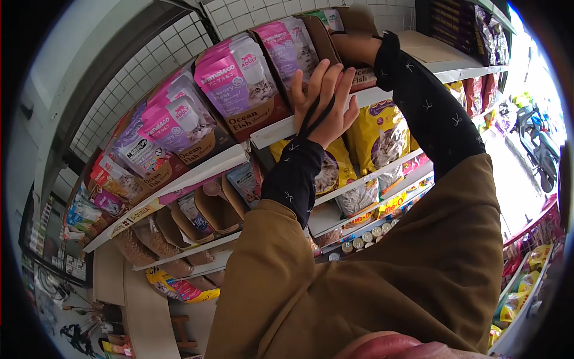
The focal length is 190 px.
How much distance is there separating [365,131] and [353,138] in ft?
0.166

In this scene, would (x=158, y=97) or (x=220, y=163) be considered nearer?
(x=158, y=97)

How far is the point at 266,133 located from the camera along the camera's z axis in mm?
299

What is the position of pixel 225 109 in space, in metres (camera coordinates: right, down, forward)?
(-0.094, -0.111, 0.244)

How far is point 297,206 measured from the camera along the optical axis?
0.947 feet

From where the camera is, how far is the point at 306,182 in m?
0.291

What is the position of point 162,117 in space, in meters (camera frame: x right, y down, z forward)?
(-0.165, -0.087, 0.187)

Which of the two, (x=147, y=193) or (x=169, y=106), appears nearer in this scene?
(x=169, y=106)

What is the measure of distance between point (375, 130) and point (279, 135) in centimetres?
26.3

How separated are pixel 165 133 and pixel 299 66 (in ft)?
0.836

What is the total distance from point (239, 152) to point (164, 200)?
194 millimetres

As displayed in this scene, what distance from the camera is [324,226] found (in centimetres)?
80.1

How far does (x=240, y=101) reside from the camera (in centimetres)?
23.6

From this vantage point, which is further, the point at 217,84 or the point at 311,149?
the point at 311,149

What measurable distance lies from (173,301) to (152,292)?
19.4 cm

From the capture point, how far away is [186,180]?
0.998 feet

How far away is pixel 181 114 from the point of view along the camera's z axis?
7.68 inches

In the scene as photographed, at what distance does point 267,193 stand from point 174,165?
0.568 feet

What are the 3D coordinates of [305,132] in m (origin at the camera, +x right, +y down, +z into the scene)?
(0.025, -0.083, 0.285)

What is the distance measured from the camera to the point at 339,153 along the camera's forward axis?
0.504 meters

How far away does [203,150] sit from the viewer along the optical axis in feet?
0.912
